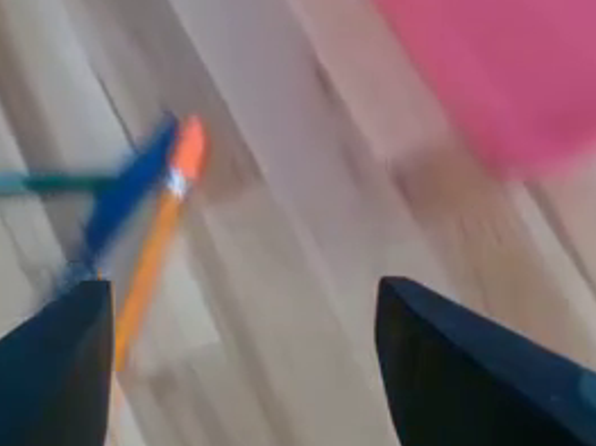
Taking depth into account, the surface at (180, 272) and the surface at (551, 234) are 0.143 m apart.
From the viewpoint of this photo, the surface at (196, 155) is 0.300 m away.
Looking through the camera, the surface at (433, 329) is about 0.092 m away.
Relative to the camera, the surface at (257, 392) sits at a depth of 0.285 m.
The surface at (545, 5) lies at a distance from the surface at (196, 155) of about 0.156 m.
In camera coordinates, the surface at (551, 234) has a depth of 0.297 m.
